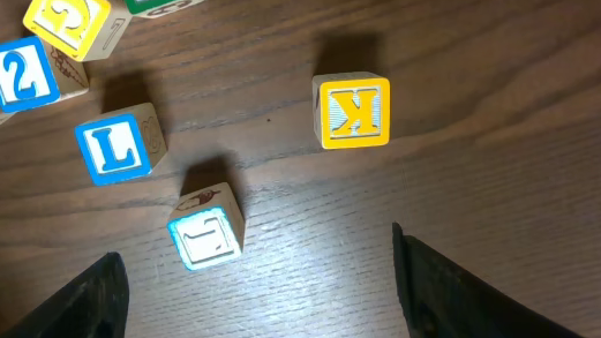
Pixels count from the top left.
Pick the item nearer the photo's left edge: the cube at (x=350, y=94) or the yellow block at (x=67, y=13)? Format: JSON
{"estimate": "the yellow block"}
Suppose someone pokes the yellow block at (x=67, y=13) so it slides right in the picture; does it go away from the centre or toward the centre of the frame? Format: JSON
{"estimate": "toward the centre"}
Which side of the cube at (x=350, y=94) do I put my fingers on to slide it closer to the gripper, left or right, in the camera view? Format: JSON
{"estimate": "right"}
